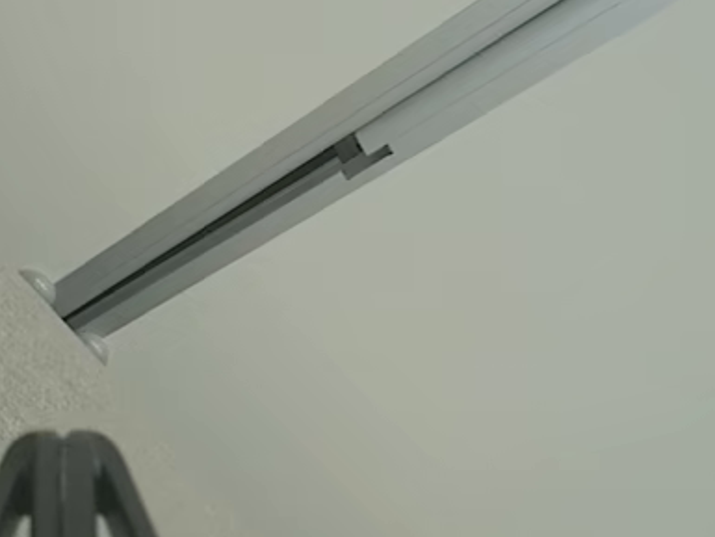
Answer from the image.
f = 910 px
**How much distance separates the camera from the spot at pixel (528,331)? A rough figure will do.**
30 inches

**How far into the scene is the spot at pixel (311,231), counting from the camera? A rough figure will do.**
28 inches

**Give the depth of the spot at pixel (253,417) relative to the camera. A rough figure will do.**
31 inches

